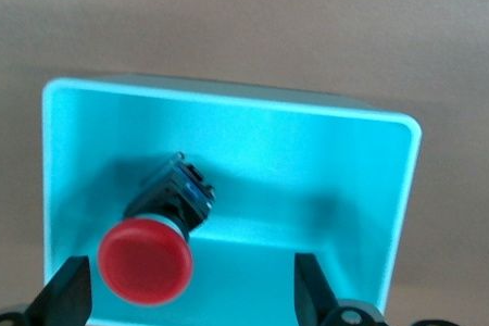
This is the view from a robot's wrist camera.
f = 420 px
width across the red button (cm) = 3.7
